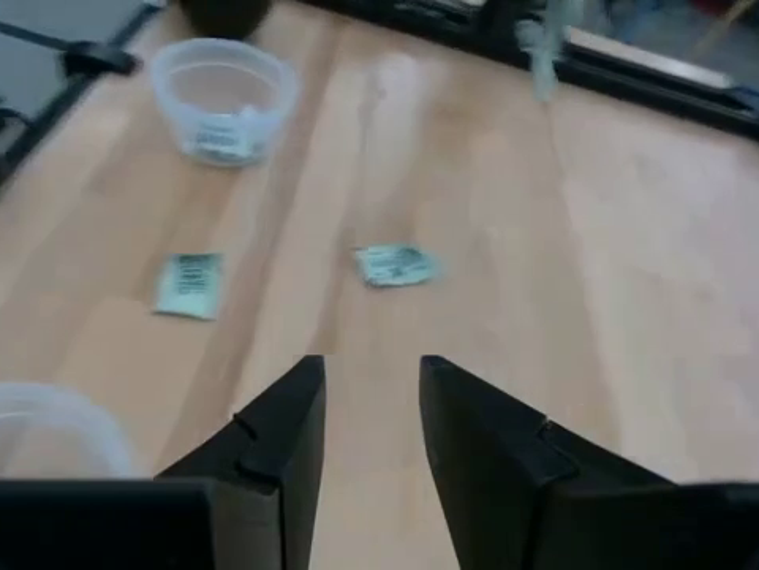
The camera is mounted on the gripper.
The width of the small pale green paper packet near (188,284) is 0.037 m.
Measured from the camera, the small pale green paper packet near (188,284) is 0.314 m away.
